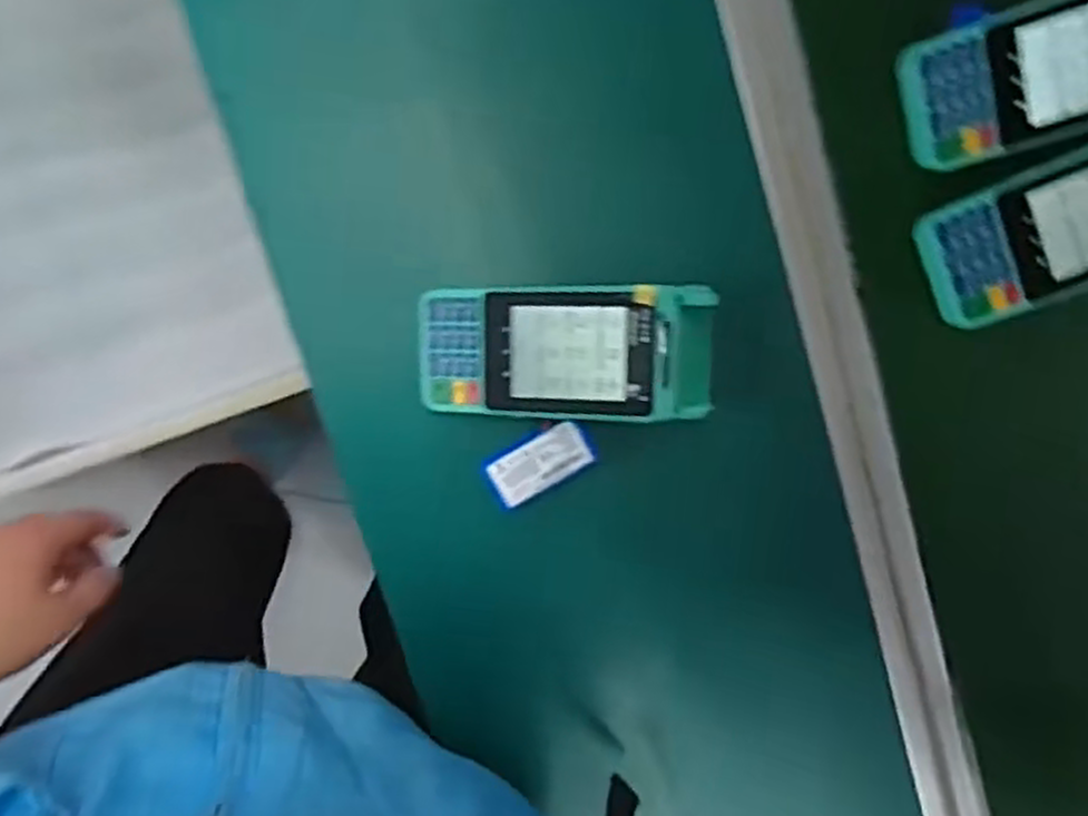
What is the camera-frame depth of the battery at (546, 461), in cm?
53.6
